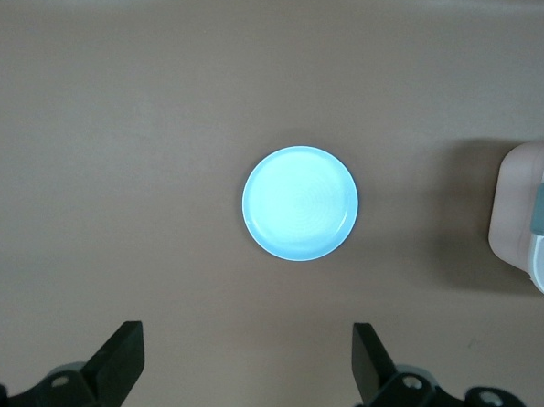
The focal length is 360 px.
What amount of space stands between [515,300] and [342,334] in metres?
0.304

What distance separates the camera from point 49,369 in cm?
61.9

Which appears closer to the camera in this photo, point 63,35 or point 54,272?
point 63,35

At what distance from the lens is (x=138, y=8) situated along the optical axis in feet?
1.809

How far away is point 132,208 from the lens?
23.10 inches

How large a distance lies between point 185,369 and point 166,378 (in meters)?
0.038

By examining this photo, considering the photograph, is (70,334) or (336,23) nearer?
(336,23)

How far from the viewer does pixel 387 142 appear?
577 mm

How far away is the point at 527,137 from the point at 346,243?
34.0 centimetres

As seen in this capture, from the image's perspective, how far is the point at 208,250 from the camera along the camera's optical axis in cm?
59.5

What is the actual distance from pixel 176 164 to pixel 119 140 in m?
0.101

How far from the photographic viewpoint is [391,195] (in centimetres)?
58.6

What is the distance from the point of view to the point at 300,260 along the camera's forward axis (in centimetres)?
58.0

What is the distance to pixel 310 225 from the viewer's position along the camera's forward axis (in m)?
0.584

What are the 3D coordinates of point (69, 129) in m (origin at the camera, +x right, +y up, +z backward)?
(-0.330, 0.121, -0.571)

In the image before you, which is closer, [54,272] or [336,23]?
[336,23]

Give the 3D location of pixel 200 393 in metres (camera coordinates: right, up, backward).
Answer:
(-0.128, -0.342, -0.625)

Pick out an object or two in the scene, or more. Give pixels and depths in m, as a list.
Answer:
- blue plate (299,203): 0.582 m
